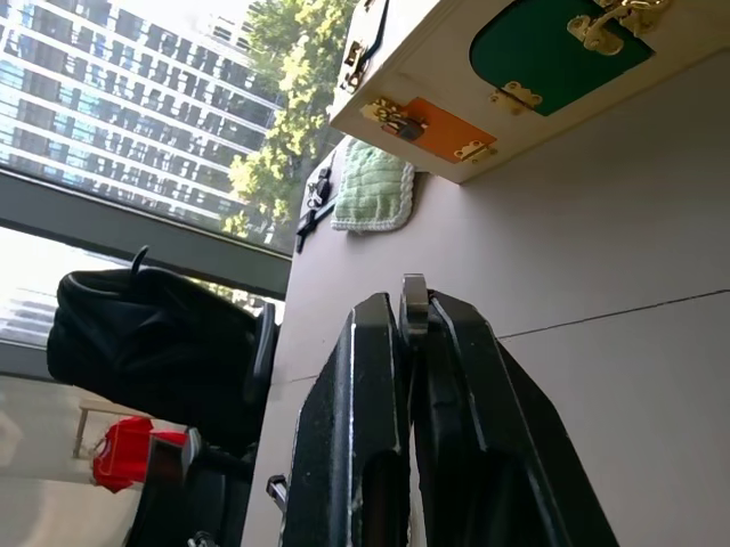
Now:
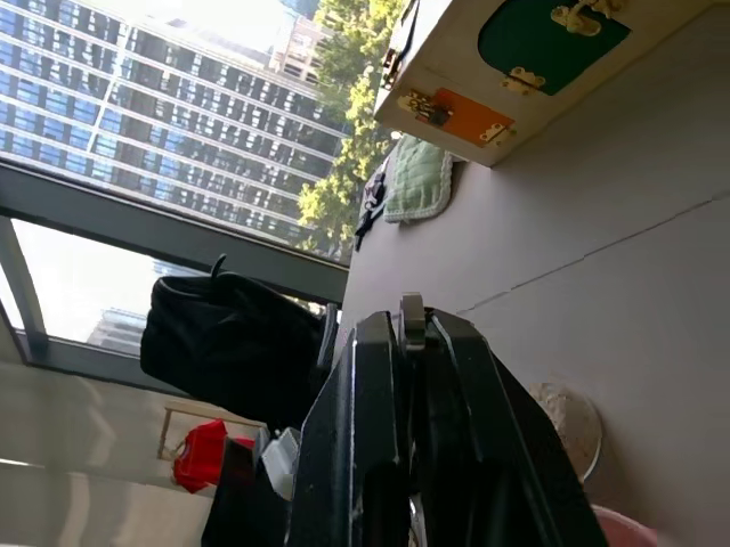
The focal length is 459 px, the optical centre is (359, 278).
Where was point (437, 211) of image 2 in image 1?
[395, 226]
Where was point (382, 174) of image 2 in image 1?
[328, 170]
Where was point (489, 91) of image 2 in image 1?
[474, 106]
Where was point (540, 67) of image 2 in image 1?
[539, 84]
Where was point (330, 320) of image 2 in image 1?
[267, 322]
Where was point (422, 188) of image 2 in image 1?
[378, 198]
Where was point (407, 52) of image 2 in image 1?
[377, 51]
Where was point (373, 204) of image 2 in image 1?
[318, 203]
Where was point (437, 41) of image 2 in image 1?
[419, 44]
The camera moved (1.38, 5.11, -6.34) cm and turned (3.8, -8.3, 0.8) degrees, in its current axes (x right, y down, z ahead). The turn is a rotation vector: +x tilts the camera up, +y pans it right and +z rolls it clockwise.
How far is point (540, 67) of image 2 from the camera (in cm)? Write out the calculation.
In image 1: (539, 84)
Lens distortion: small
With the camera's turn undone = (539, 84) rotated by (-3.8, 8.3, -0.8) degrees = (612, 104)
Parallax in x = 612 − 540 = 72 px
Pixels from centre = 612 − 359 = 253 px
Depth = (focal length × move right − pixels from centre × move ahead) ÷ parallax = (459 × 1.38 − 253 × (-6.34)) ÷ 72 = (633.42 − (-1604.02)) ÷ 72 = 2237.44 ÷ 72 = 31.1 cm
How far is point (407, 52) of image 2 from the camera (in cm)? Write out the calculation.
In image 1: (377, 51)
Lens distortion: small
With the camera's turn undone = (377, 51) rotated by (-3.8, 8.3, -0.8) degrees = (440, 84)
Parallax in x = 440 − 407 = 33 px
Pixels from centre = 440 − 359 = 81 px
Depth = (focal length × move right − pixels from centre × move ahead) ÷ parallax = (459 × 1.38 − 81 × (-6.34)) ÷ 33 = (633.42 − (-513.54)) ÷ 33 = 1146.96 ÷ 33 = 34.8 cm
